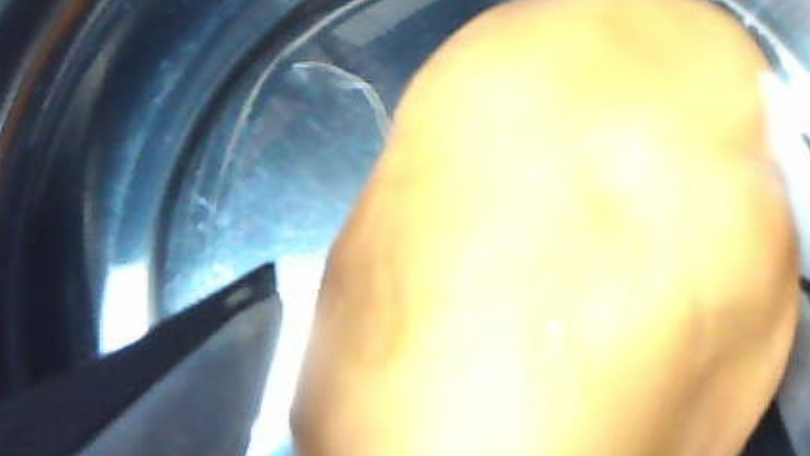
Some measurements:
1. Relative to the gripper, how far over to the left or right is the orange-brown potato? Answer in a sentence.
To be in line with the orange-brown potato, the fingertips should slide 4 mm right.
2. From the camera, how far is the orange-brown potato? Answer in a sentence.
By my estimate, the orange-brown potato is 94 mm from the camera.
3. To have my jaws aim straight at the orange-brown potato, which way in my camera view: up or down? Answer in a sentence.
Pointing the TCP at the orange-brown potato means moving it in the image up.
